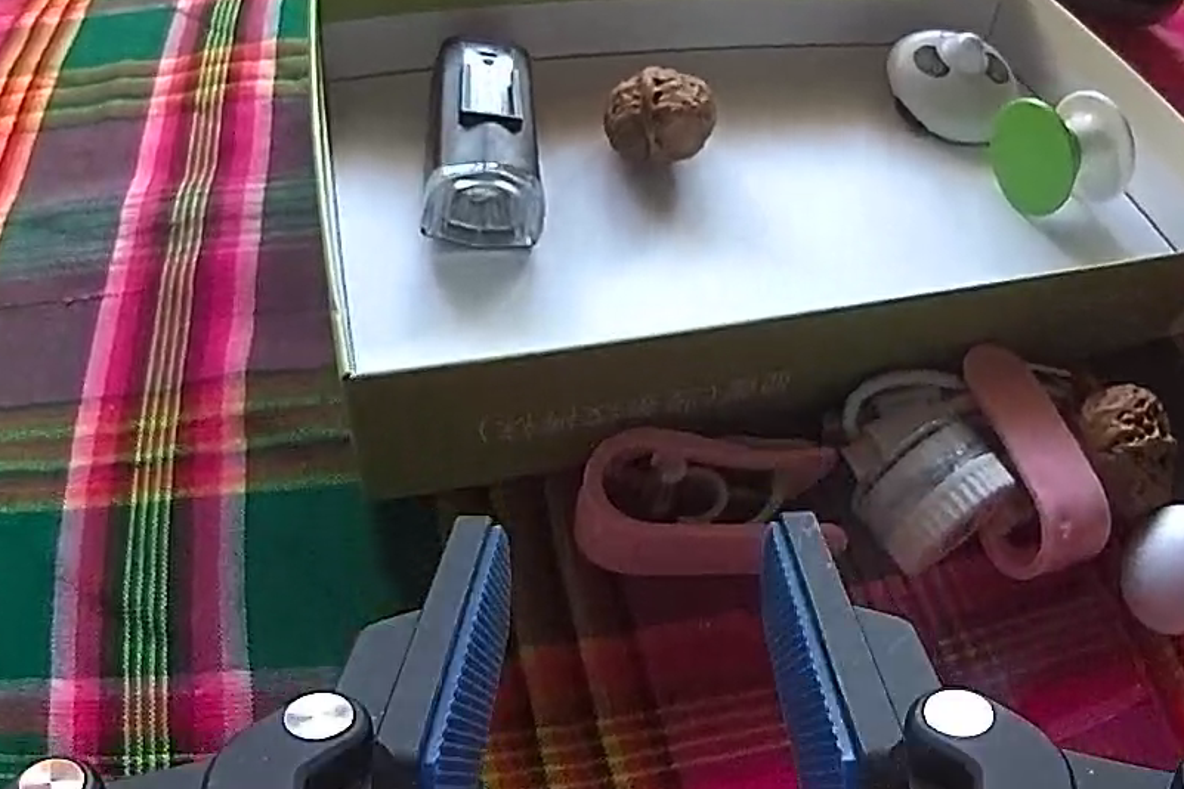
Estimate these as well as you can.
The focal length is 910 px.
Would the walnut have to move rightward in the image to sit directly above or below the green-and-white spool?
yes

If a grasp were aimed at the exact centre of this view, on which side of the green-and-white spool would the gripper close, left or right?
left

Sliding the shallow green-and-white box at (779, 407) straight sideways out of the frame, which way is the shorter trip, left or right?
right

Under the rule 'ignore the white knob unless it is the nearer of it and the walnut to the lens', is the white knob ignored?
no

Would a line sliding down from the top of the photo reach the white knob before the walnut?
no

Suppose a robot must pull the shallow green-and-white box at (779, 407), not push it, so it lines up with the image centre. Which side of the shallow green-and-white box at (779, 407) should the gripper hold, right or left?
left

